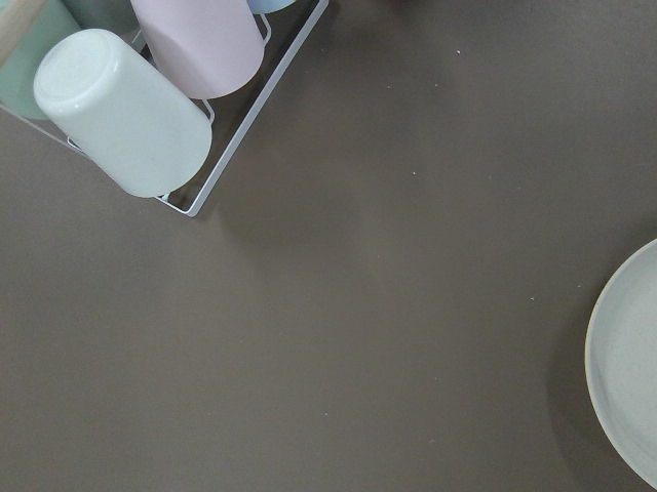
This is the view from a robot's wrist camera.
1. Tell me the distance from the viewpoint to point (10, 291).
Somewhere near 41cm.
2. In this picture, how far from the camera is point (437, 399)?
I'd estimate 36cm.
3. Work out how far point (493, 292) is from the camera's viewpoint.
Point (493, 292) sits about 37cm away.
